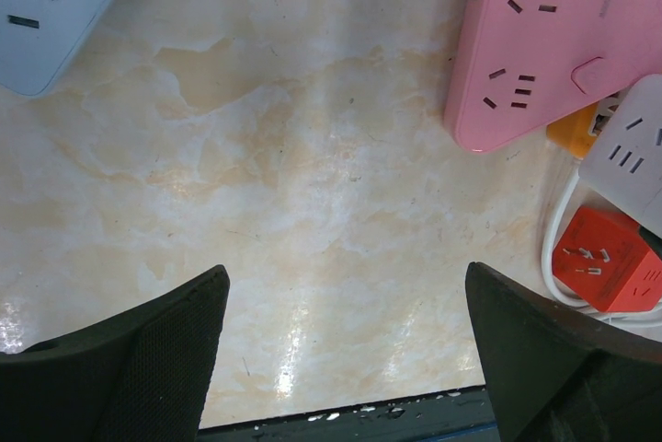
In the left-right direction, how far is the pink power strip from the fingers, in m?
right: 0.093
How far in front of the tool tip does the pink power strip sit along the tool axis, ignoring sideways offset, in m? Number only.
0.091
